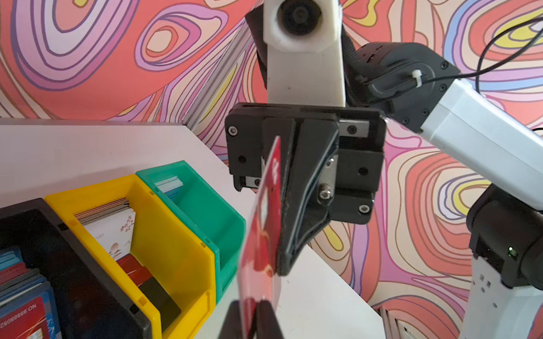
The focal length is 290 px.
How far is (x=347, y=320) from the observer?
62.1 centimetres

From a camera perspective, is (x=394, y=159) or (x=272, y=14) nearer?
(x=272, y=14)

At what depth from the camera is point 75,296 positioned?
232 mm

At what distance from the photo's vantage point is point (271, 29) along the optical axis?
15.2 cm

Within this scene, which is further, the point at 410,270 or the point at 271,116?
the point at 410,270

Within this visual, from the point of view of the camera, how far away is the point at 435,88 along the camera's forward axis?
0.260m

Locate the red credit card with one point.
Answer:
[263,223]

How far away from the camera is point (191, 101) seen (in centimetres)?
82.5

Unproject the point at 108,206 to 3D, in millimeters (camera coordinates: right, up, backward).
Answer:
(-188, -40, -317)

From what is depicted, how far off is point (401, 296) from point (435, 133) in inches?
25.10

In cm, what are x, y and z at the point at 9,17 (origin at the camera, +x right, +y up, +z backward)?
(-33.8, 18.3, -33.2)

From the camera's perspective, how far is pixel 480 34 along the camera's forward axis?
26.74 inches

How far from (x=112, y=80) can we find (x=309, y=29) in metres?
0.516

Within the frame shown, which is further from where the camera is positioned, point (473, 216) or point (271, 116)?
point (473, 216)

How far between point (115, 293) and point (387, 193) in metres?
0.689

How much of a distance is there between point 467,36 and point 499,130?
1.703 ft

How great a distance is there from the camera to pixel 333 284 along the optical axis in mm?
696

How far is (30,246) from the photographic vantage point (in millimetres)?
239
